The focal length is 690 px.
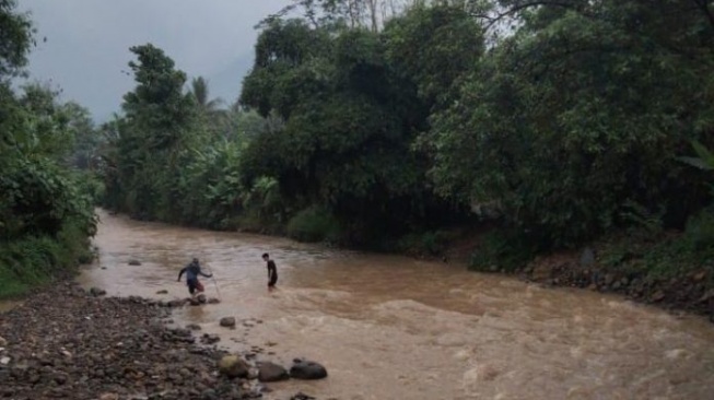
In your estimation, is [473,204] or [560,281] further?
[473,204]

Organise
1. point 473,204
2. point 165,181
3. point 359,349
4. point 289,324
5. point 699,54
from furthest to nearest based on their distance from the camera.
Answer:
point 165,181, point 473,204, point 289,324, point 359,349, point 699,54

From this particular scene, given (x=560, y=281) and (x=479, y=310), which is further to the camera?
(x=560, y=281)

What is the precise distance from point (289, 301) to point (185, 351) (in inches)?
196

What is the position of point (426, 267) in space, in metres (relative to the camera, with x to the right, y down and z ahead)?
(1.99, 1.91, 19.66)

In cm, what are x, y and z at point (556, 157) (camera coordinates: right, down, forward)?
(466, -99, 1619)

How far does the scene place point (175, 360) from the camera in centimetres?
930

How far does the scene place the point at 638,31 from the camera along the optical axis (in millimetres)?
8344

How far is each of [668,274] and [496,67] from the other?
6.60m

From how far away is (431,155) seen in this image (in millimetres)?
20906

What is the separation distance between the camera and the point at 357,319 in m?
12.8

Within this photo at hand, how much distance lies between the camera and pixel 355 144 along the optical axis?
2158 cm

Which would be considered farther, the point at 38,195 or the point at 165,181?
the point at 165,181

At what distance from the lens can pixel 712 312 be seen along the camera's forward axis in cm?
1197

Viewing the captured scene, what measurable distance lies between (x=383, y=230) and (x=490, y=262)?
259 inches

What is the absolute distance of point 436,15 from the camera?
9.80 m

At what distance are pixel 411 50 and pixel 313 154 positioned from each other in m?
12.1

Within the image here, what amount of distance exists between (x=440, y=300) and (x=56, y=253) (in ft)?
33.5

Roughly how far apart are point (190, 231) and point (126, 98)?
10.7m

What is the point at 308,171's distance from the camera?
22984mm

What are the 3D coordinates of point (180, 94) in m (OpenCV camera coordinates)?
(-9.99, -5.99, 39.19)

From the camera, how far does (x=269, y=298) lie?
1516 centimetres

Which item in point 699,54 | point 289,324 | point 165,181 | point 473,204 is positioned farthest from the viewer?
point 165,181
